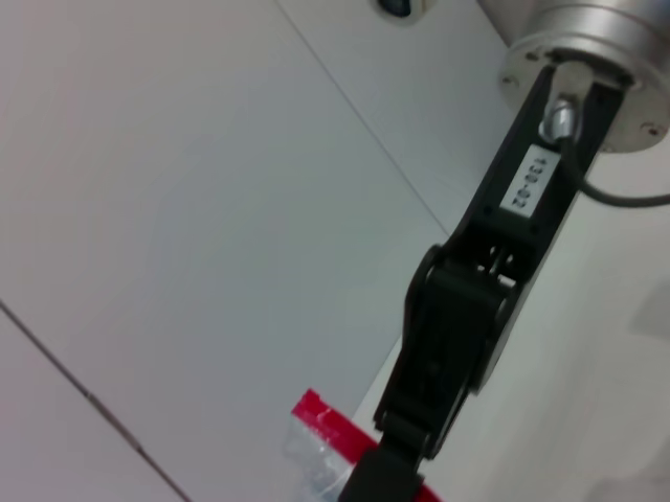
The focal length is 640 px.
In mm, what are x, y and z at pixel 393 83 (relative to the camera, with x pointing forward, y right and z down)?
(656, 67, -175)

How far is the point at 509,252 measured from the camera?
187mm

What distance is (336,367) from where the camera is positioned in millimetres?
502

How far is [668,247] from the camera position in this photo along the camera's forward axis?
404 millimetres

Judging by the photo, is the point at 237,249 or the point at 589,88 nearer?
the point at 589,88

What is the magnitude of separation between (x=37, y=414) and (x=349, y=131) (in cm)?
35.9

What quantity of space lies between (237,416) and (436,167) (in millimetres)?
355

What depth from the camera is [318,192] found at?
541mm

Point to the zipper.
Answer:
(320, 414)

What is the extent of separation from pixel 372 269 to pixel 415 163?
0.472 feet

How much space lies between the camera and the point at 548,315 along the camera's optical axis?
1.415 ft

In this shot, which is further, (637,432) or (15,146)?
(15,146)

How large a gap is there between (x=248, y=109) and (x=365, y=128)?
137 millimetres

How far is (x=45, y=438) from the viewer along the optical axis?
351 millimetres

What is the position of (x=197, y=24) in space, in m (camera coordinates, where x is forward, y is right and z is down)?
(0.499, -0.101, -0.179)

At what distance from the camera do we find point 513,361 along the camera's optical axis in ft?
1.366

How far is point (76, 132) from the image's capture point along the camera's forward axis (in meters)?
0.409

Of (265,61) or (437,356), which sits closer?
(437,356)
